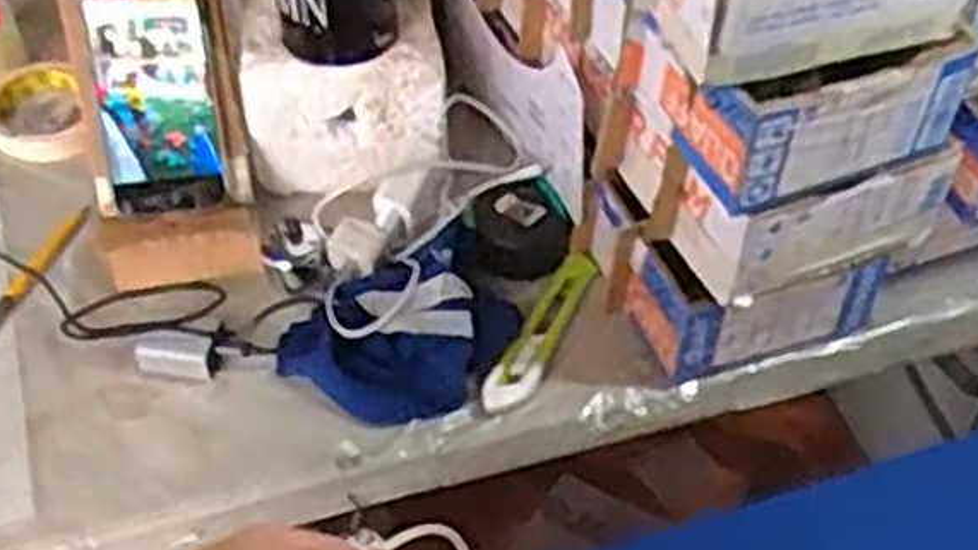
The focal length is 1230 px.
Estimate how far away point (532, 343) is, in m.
0.834
